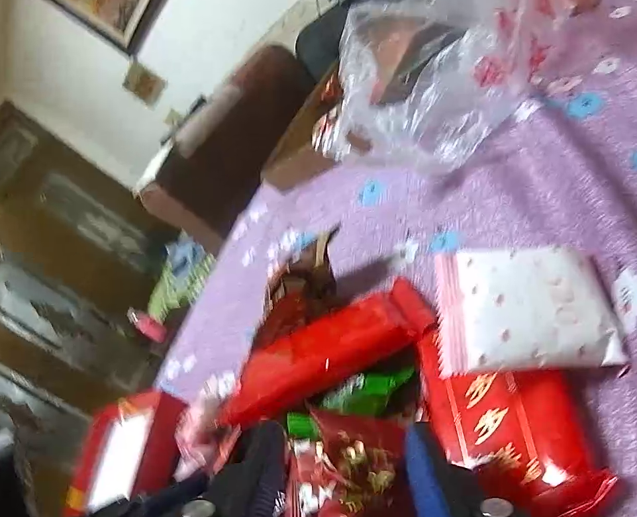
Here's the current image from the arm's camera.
Q: Roughly how much farther back than the white dotted packet seen at (529, 308) is pixel (199, 216) in millimetres?
A: About 1222 mm
Q: Roughly how much farther back than the red gold-lettered packet seen at (516, 434) is pixel (492, 94) in millimetres?
A: About 114 mm
Q: Roughly how much farther back than the dark red flowered packet seen at (363, 507) is pixel (528, 241) in millimetres?
A: About 71 mm
Q: Depth to pixel (245, 271), please. Report lengths in millimetres.
A: About 415 mm
Q: From the white dotted packet seen at (529, 308), how far is the dark red flowered packet seen at (363, 507) in millimetres?
A: About 79 mm
Q: camera distance: pixel (16, 267) less than pixel (238, 47)?
A: Nope
Q: What is the distance between the camera and pixel (87, 271) in millimetres?
A: About 2769 mm
